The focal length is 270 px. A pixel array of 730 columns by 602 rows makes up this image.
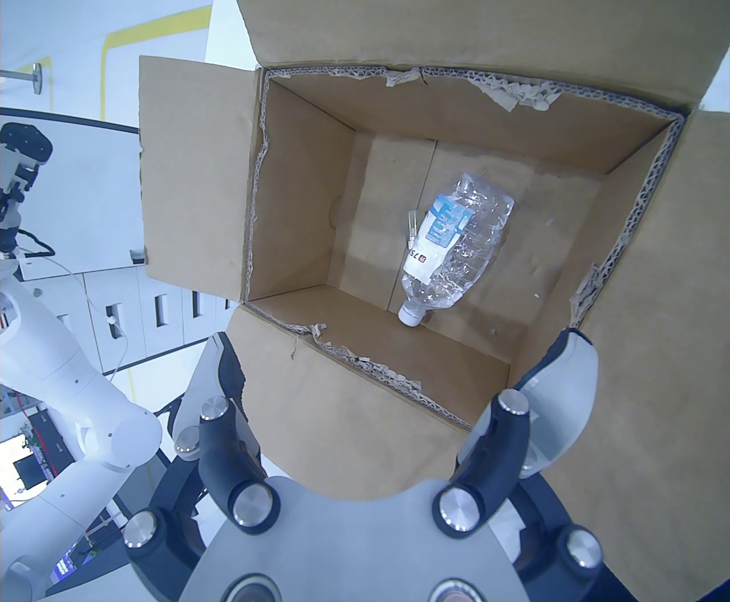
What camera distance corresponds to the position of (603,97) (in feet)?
0.423

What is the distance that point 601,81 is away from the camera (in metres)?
0.123

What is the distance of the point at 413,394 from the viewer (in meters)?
0.234

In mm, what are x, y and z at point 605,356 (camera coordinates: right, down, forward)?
(139, 28, 148)

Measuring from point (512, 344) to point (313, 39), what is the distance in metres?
0.357

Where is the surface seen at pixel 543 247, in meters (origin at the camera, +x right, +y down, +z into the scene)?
(0.200, -0.063, 0.289)

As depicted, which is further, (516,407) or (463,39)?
(463,39)

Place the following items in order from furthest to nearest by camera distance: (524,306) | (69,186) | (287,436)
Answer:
1. (69,186)
2. (524,306)
3. (287,436)

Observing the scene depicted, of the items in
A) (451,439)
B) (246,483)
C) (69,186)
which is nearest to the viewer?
(246,483)

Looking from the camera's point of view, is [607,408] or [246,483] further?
[607,408]

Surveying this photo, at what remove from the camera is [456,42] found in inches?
5.65

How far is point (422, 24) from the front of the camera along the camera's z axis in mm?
144

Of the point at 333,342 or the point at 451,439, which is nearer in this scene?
the point at 451,439

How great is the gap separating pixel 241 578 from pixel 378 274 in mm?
367

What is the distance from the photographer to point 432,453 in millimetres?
217

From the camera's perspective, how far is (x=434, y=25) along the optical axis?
142mm

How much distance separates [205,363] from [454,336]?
31.7 centimetres

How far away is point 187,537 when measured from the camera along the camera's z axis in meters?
0.069

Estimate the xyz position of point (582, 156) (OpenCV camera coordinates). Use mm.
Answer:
(192, -129, 219)

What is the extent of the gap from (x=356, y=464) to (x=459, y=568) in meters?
0.204

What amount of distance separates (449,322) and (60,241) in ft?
2.944

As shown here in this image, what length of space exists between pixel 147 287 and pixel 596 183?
1.076 meters

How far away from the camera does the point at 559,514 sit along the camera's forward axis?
7.4 centimetres
